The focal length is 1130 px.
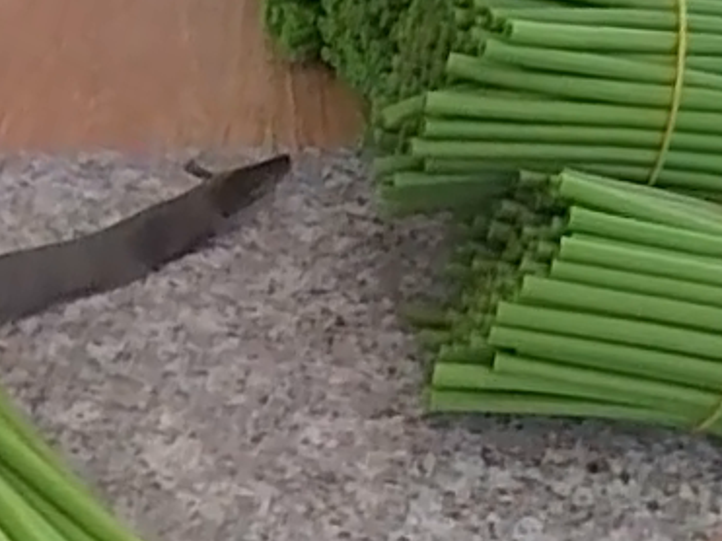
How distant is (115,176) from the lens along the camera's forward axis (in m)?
0.39

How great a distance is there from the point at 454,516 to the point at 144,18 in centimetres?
34.1

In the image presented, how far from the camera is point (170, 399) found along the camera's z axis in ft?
0.98

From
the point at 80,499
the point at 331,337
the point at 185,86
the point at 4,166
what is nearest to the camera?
the point at 80,499

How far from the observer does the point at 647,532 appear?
25.8 centimetres

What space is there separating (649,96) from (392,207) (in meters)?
0.11

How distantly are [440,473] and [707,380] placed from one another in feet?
0.22

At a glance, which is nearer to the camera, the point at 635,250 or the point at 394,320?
the point at 635,250

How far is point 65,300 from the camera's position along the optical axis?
332 millimetres

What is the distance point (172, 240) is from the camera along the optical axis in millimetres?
349

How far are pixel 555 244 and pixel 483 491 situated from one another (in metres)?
0.06

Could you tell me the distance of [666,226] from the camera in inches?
10.36

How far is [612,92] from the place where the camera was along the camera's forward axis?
28.4 cm

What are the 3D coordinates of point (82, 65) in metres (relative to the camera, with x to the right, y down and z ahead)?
(-0.114, -0.084, 0.485)

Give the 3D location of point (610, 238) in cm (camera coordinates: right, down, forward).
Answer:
(5.8, -0.7, 25.9)

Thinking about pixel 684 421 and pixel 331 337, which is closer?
pixel 684 421

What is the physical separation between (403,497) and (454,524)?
0.049 feet

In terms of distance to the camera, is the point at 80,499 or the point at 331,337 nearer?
the point at 80,499

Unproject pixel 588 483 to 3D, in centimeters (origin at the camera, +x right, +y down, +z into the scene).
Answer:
(5.6, 5.2, 27.2)

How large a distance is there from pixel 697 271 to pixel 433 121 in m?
0.07

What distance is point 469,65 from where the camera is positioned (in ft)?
0.92

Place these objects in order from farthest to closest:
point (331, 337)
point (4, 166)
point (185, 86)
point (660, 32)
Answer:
point (185, 86) → point (4, 166) → point (331, 337) → point (660, 32)

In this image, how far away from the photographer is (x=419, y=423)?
11.38 inches
